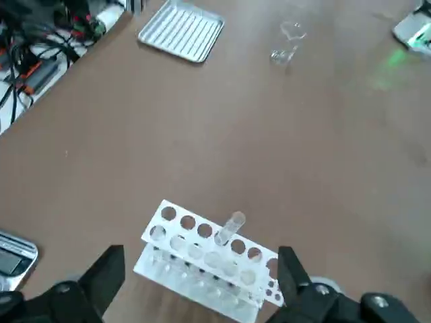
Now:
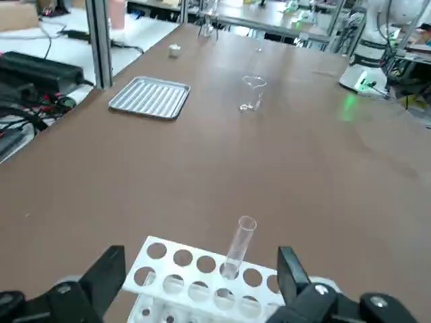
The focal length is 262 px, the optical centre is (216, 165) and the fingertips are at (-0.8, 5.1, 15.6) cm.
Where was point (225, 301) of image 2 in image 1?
[212, 261]
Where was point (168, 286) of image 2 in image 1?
[173, 244]
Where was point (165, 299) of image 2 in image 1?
[171, 252]
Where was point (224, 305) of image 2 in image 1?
[212, 263]
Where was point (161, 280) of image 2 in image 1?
[169, 238]
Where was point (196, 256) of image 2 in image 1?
[198, 222]
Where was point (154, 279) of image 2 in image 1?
[164, 236]
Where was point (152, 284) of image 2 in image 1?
[162, 240]
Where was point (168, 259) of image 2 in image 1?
[176, 221]
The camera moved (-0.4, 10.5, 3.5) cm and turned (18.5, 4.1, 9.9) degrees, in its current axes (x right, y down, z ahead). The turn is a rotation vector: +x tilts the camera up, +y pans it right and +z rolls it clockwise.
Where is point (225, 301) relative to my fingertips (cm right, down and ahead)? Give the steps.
Match in image 1: (212, 261)
Lens distortion: small
Without the rotation = (212, 261) rotated by (-18.5, -4.1, -9.9) degrees = (219, 375)
Disparity in y = 375 - 301 = 74 px
Pixels from centre = 375 - 165 = 210 px
Depth = (focal length * move down - pixels from centre * move ahead) / disparity = (262 * 10.5 - 210 * 3.5) / 74 = (2751 - 735) / 74 = 2016 / 74 = 27.2 cm
Right of the camera ~ 0.9 cm
Down from the camera ~ 14.3 cm
Offset = (right, down, depth) - fingertips = (0.9, 14.3, 27.2) - (-0.8, 5.1, 15.6) = (1.7, 9.2, 11.6) cm
Would the fingertips close on that exact spot? no
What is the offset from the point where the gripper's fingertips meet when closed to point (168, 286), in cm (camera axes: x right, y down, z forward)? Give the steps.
Match in image 1: (173, 244)
Lens distortion: small
Without the rotation = (173, 244) rotated by (-18.5, -4.1, -9.9) degrees = (169, 362)
Disparity in y = 362 - 286 = 76 px
Pixels from centre = 362 - 165 = 197 px
Depth = (focal length * move down - pixels from centre * move ahead) / disparity = (262 * 10.5 - 197 * 3.5) / 76 = (2751 - 689.5) / 76 = 2061.5 / 76 = 27.1 cm
Right of the camera ~ -5.1 cm
Down from the camera ~ 12.7 cm
Offset = (right, down, depth) - fingertips = (-5.1, 12.7, 27.1) - (-0.8, 5.1, 15.6) = (-4.3, 7.6, 11.5) cm
Would the fingertips close on that exact spot? no
